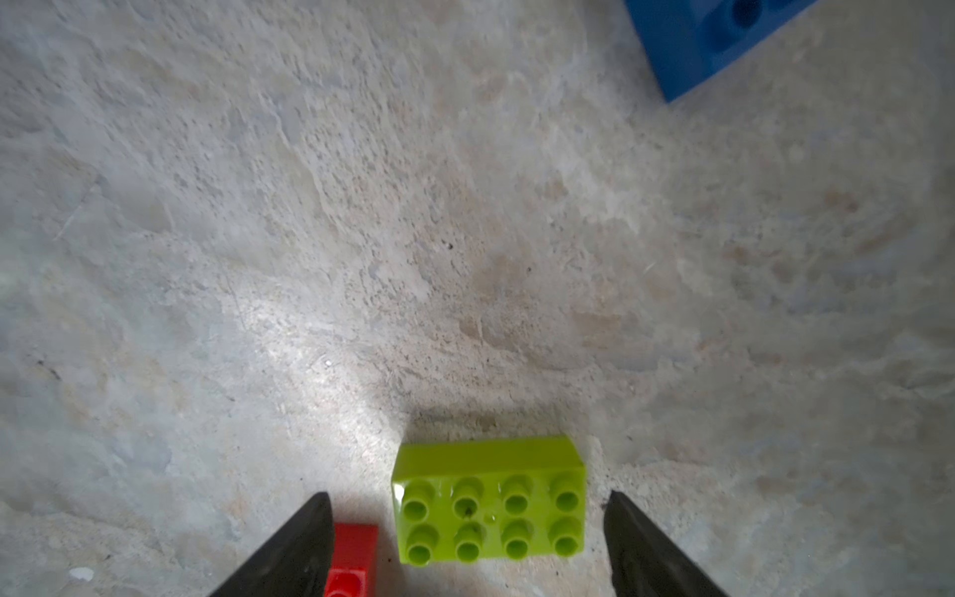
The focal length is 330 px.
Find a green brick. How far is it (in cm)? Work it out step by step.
Pixel: (492, 498)
Edges: (393, 506), (585, 495)
Size in the image = sqrt((585 - 393)^2 + (506 - 495)^2) = 192 px
Real size: about 6.2 cm
Distance = focal length * real size / size in the image = 330 * 6.2 / 192 = 10.7 cm
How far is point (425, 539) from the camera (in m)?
0.110
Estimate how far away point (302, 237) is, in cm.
11.3
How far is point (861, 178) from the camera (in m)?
0.113
